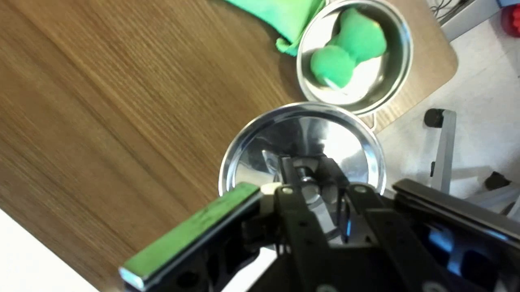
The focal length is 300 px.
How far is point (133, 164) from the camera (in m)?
0.299
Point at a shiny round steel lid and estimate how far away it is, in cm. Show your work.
Position in the image: (306, 129)
Endpoints: (227, 149), (380, 146)
Apparent size = sqrt((380 - 227)**2 + (149 - 146)**2) = 153 px
Physical size ~ 8.9 cm
Distance = focal length * physical size / apparent size = 300 * 8.9 / 153 = 17.5 cm
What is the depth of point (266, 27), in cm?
27.1
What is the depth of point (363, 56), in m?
0.252
